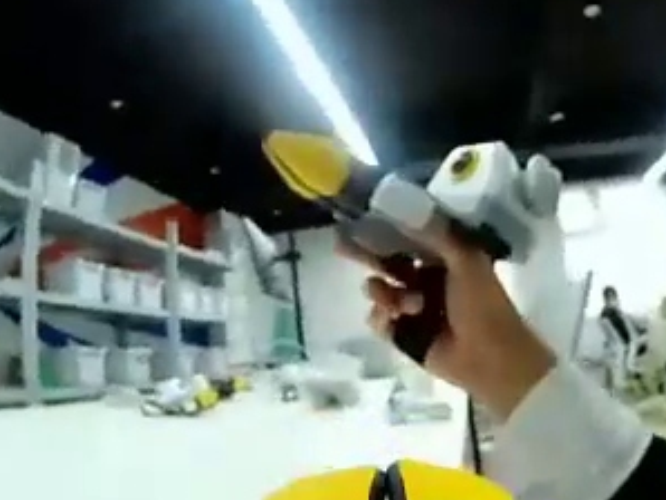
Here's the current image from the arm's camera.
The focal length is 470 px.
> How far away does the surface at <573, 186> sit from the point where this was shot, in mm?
I'd say 5534 millimetres.
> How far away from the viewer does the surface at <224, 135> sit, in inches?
156.8 inches.
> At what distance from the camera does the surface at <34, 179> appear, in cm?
About 237.2 centimetres.
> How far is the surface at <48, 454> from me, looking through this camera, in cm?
Estimated at 58.0 centimetres.
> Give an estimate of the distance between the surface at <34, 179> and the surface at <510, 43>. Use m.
They're about 3.102 metres apart.
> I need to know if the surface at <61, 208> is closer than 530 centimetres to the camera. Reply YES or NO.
YES
